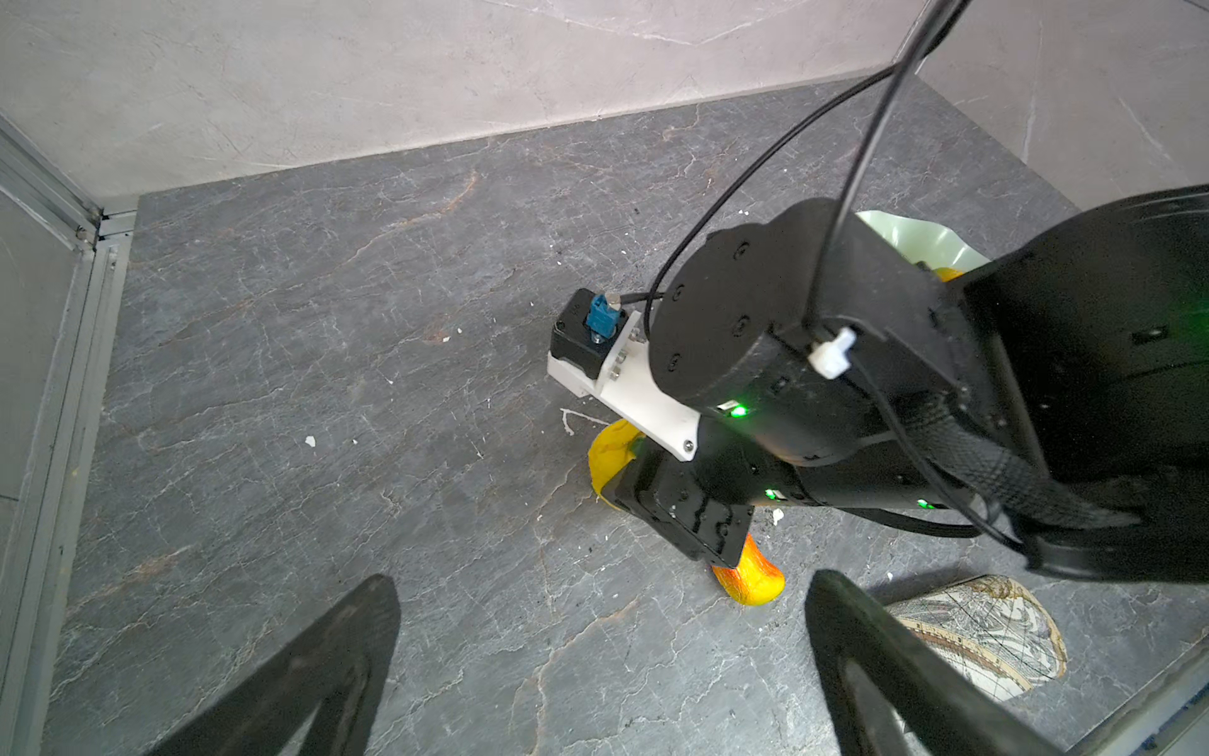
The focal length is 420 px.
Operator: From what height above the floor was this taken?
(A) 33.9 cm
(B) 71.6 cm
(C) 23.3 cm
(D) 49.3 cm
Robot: (A)
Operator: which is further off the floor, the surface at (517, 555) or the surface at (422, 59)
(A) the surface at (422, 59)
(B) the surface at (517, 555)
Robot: (A)
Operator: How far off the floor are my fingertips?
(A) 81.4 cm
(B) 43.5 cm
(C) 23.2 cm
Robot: (C)
